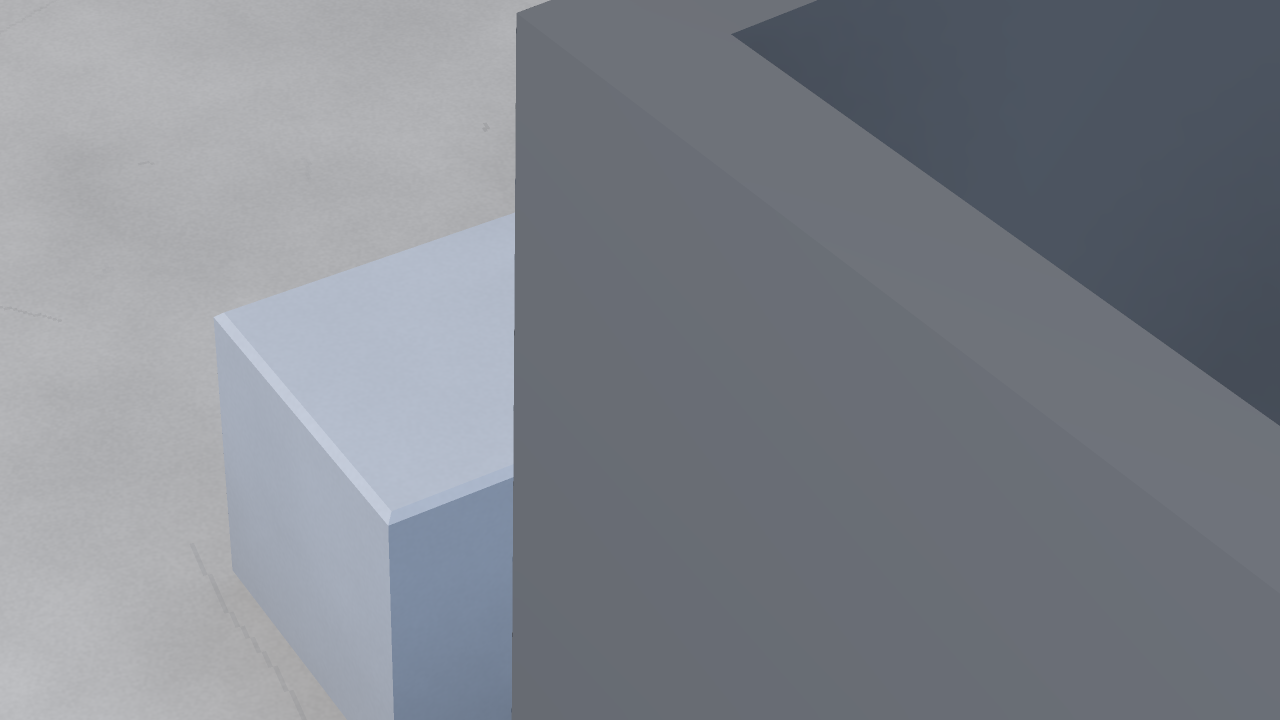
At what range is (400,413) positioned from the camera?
39.5 cm

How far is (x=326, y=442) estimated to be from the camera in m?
0.39

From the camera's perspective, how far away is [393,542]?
0.38 meters

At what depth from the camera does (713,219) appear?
239mm

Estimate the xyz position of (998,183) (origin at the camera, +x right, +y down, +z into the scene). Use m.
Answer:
(0.035, -0.017, 0.287)

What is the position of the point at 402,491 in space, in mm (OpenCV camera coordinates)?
(-31, 17, 383)

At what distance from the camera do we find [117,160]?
0.53m

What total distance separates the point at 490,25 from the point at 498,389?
0.18 metres

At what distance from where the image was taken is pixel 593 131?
24.9 cm

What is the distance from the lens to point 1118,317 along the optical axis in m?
0.22

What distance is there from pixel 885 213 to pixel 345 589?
0.19 meters

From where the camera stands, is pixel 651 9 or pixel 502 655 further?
pixel 502 655

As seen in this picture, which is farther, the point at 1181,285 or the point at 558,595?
the point at 1181,285

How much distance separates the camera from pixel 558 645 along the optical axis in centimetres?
29.1

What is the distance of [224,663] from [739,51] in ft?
0.67

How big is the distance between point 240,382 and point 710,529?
16.6 centimetres

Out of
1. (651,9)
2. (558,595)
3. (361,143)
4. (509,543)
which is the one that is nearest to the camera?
(651,9)

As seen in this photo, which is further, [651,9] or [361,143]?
[361,143]

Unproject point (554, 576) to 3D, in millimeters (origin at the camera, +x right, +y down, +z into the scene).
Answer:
(-8, 21, 286)

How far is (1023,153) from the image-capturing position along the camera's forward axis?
11.29 inches

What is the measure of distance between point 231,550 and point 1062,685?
23.6 cm

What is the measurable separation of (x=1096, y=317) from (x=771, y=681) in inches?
2.13

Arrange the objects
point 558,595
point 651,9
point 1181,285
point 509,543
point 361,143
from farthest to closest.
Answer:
1. point 361,143
2. point 509,543
3. point 1181,285
4. point 558,595
5. point 651,9
